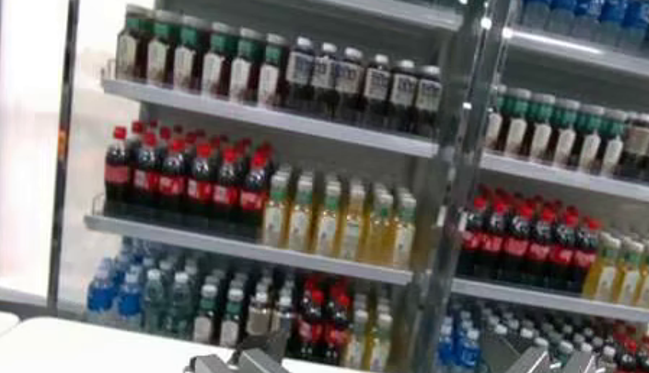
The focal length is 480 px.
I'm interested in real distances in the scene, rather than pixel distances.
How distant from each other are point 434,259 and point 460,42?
22.41 inches

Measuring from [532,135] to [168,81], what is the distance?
3.321ft

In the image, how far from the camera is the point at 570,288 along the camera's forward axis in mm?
1358

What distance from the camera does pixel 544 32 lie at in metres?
1.304

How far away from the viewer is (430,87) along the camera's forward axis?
4.304 feet

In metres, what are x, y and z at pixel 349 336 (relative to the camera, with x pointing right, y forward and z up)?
(0.072, 1.343, -0.430)

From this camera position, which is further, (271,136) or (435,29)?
(271,136)

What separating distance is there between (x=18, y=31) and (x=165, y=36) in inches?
36.16

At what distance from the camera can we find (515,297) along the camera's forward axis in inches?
51.69

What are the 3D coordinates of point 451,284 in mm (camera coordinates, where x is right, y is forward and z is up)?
(335, 1218, -256)

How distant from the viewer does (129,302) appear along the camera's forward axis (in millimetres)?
1303

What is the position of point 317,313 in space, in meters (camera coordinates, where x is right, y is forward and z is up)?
(-0.019, 1.318, -0.354)

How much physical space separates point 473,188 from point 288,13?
2.577 ft

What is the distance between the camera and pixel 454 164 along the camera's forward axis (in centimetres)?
118.8

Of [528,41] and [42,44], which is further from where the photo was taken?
[42,44]

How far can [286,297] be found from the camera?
1.350m

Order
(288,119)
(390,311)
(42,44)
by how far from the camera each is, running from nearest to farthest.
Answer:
1. (288,119)
2. (390,311)
3. (42,44)

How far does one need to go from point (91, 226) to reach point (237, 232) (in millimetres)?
379

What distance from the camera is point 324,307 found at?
136.3cm

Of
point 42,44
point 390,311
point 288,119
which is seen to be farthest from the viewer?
point 42,44

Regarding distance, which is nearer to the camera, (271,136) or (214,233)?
(214,233)

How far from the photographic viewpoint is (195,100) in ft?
4.169

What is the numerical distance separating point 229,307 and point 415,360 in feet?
1.770
